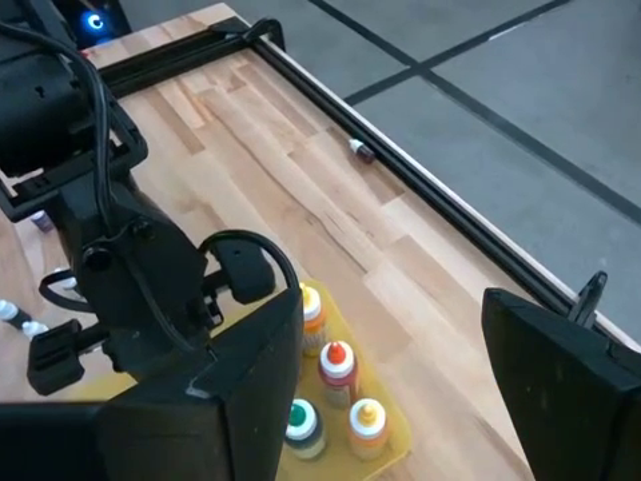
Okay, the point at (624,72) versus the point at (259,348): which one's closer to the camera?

the point at (259,348)

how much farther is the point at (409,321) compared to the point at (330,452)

0.07m

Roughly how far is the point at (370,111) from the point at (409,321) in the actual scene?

1.68m

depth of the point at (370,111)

2.00m

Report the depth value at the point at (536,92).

2.01m

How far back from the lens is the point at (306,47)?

2.36m

